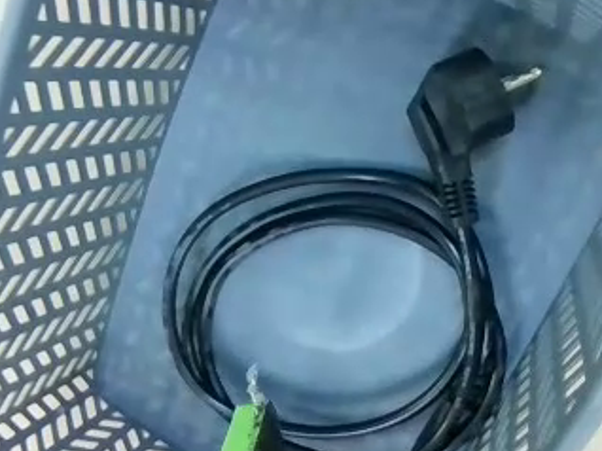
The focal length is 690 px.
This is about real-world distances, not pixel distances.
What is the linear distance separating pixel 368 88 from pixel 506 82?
0.204 ft

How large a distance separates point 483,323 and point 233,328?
13.0 cm

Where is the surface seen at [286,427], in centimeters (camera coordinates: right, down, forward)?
(-0.8, 10.3, 34.1)

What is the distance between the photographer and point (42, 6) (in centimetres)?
22.1

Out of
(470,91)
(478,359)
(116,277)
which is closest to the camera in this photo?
(470,91)

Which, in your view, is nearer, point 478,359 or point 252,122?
point 478,359

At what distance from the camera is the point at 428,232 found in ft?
0.95

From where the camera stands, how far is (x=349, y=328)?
326 mm

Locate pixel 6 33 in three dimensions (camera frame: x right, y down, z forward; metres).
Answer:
(-0.102, -0.066, 0.217)

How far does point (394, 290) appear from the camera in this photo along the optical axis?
0.31 metres

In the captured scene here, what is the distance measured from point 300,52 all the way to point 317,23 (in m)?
0.01

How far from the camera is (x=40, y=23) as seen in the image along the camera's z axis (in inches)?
8.84

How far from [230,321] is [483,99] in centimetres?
17.4

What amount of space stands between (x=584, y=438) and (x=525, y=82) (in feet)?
0.48

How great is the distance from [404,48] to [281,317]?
0.465 feet

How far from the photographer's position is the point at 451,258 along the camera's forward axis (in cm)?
29.1

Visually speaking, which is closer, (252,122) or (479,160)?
(479,160)

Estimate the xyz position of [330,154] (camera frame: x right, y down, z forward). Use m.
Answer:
(0.013, -0.032, 0.311)

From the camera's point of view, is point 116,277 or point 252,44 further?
point 116,277

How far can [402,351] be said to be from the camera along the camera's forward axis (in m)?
0.32

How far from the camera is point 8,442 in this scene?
12.66 inches

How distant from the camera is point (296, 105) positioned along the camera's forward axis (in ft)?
1.02

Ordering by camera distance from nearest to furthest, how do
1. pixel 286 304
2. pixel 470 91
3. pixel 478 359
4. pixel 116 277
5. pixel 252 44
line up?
pixel 470 91 → pixel 478 359 → pixel 252 44 → pixel 286 304 → pixel 116 277
